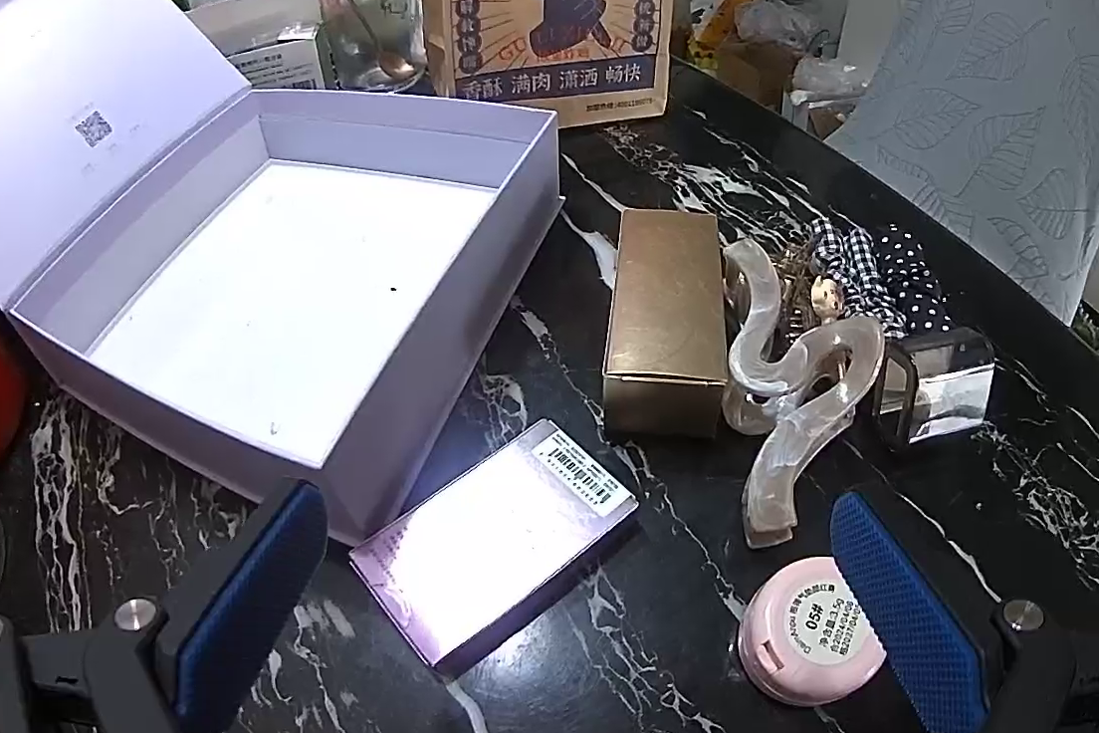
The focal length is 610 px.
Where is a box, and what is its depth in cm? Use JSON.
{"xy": [667, 313], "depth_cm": 23.1}
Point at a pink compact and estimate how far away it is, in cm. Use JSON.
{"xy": [805, 641], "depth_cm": 15.6}
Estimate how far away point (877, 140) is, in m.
0.778
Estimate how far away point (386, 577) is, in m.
0.179
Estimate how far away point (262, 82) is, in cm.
39.2
